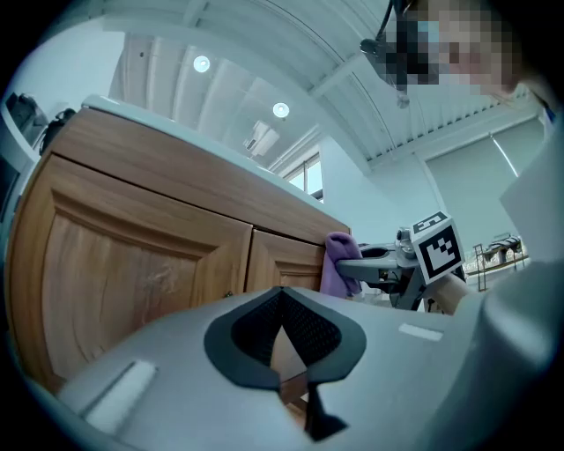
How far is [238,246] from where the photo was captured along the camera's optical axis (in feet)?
0.477

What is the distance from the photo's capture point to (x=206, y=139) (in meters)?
0.145

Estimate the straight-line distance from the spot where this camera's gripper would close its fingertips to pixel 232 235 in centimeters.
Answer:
8.1

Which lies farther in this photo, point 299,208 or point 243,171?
point 299,208

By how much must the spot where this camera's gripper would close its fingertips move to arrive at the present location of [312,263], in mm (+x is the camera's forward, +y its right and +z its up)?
(108, 45, -18)

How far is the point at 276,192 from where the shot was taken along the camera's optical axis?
0.204 metres

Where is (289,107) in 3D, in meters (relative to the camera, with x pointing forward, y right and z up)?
(3.786, 0.276, 4.018)

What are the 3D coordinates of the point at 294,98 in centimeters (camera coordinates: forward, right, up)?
(141.7, 18.0, 168.7)

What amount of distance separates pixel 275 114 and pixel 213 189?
5437 millimetres

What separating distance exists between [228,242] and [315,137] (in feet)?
18.158

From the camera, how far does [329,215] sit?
29.6cm

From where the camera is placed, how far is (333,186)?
3.414m

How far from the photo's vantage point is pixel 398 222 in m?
1.940

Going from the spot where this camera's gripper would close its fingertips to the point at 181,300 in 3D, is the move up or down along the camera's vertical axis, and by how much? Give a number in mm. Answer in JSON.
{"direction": "down", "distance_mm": 23}

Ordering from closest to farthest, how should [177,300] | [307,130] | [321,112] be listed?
1. [177,300]
2. [321,112]
3. [307,130]

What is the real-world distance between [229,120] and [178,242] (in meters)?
6.664

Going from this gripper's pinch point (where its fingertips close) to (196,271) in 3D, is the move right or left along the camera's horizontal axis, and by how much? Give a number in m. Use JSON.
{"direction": "left", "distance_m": 0.092}

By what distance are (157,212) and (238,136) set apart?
6883mm

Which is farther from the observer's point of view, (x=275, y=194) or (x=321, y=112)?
(x=321, y=112)

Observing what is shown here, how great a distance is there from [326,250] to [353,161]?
2844mm

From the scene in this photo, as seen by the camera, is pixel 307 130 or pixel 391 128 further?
pixel 307 130

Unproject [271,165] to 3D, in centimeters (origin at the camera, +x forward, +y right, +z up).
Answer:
(607.6, -46.4, 272.6)

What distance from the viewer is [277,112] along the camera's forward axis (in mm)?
3822

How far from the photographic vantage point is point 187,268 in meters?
0.111

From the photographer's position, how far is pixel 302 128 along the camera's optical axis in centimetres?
448.2

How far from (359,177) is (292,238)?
3.380 meters

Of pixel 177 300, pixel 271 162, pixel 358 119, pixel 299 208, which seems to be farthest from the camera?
pixel 271 162
